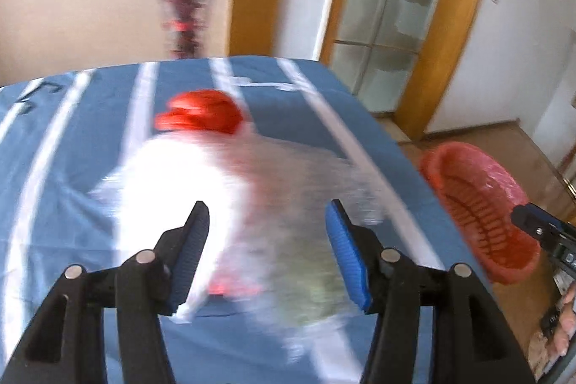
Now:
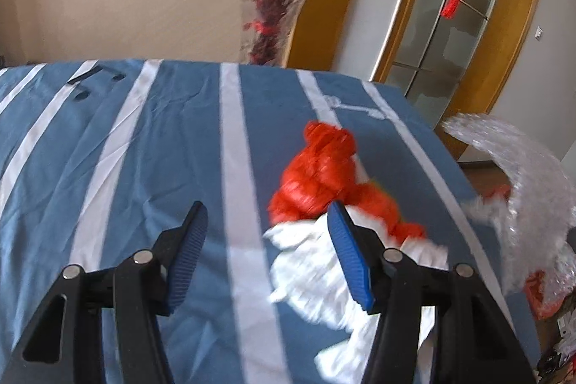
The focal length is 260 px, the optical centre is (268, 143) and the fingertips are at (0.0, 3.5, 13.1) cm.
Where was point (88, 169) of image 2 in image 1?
[26, 166]
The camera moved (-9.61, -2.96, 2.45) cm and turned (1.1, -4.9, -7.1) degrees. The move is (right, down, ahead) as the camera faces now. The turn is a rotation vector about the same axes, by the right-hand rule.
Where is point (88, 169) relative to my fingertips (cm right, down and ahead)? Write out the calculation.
Match in image 1: (26, 166)
Lens distortion: too large to triangulate
Estimated depth ≈ 21.3 cm
Right of the camera ≈ -18.0 cm
Down from the camera ≈ 2.6 cm
Offset = (right, down, depth) - fingertips = (-18.0, 2.6, 21.3) - (0.0, 3.5, 13.1) = (-18.0, -0.9, 8.2) cm
Between the fingers? no
